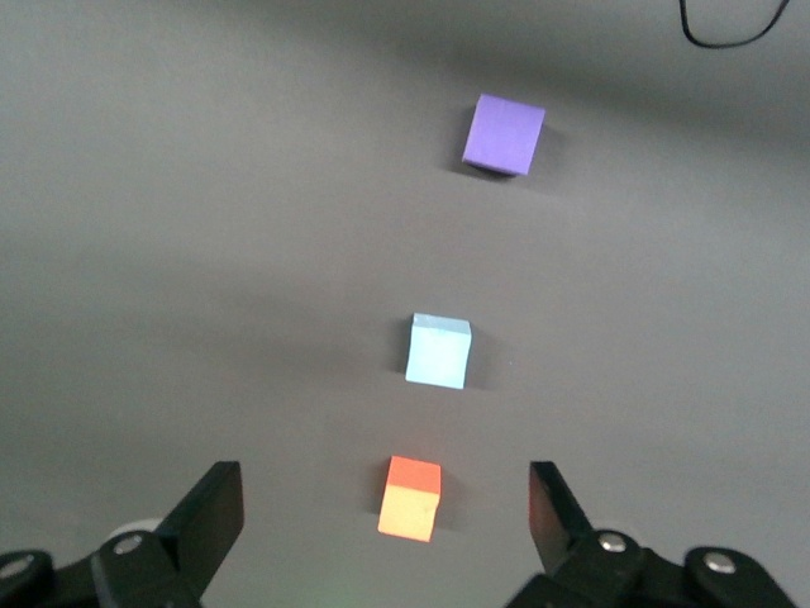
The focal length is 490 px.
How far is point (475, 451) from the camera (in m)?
0.60
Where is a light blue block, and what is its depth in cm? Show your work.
Pixel: (439, 338)
Edge pixels: (434, 384), (443, 319)
Span in the image = sqrt((443 - 434)^2 + (384 - 319)^2) = 66 px
Actual span ≈ 7.1 cm
Distance = focal length * actual span / span in the image = 490 * 7.1 / 66 = 52.7 cm
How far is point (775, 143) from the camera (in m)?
0.50
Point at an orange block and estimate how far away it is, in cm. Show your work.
Pixel: (411, 497)
Edge pixels: (403, 536), (419, 461)
Span in the image = sqrt((419 - 403)^2 + (536 - 461)^2) = 77 px
Actual span ≈ 8.4 cm
Distance = focal length * actual span / span in the image = 490 * 8.4 / 77 = 53.5 cm
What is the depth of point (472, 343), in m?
0.57
